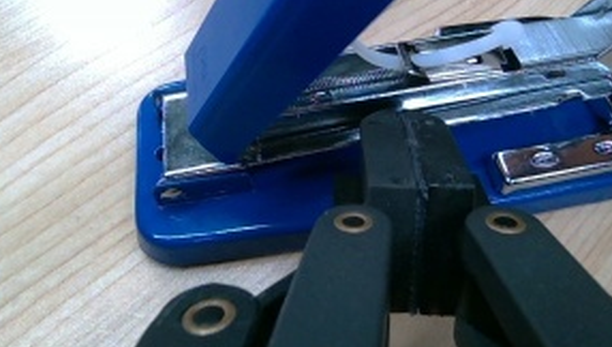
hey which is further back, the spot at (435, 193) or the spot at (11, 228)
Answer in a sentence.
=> The spot at (11, 228) sits farther back.
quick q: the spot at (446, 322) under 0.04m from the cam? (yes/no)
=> No
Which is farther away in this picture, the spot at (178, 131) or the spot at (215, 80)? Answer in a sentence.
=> It would be the spot at (178, 131).
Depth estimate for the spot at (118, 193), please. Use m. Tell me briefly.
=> 0.124m, roughly.
